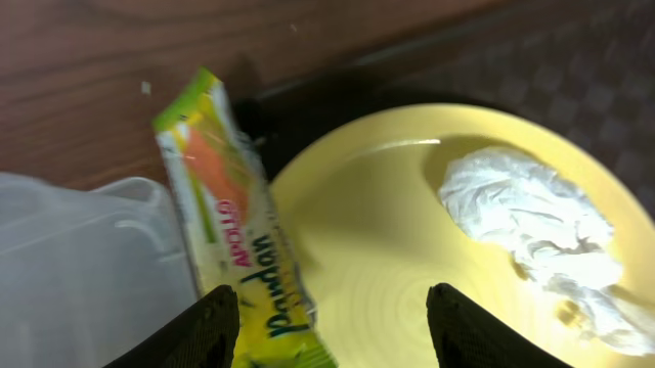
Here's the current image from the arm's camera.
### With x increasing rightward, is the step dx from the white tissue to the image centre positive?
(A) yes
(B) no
B

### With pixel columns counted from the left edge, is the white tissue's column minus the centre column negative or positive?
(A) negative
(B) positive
B

